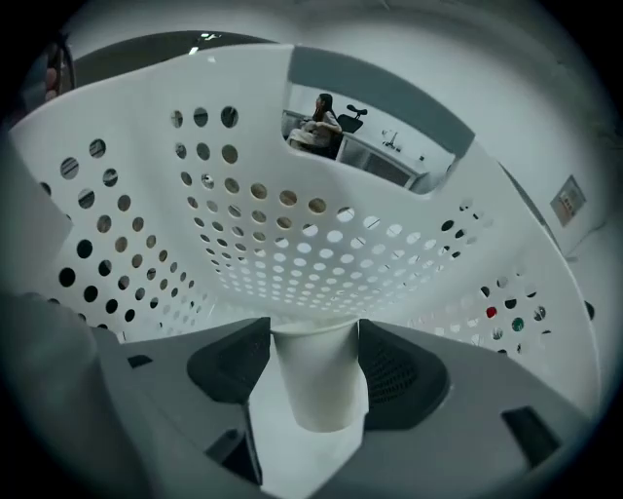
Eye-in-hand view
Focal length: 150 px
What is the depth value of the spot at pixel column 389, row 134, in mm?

approximately 1701 mm

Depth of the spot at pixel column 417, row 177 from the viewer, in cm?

approximately 117.9 cm

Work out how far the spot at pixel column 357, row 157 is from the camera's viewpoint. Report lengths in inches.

approximately 93.1 in

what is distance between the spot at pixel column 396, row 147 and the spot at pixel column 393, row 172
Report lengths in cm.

approximately 41.1 cm

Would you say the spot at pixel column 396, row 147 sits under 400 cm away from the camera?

yes

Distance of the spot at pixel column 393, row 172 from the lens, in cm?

approximately 210.7 cm

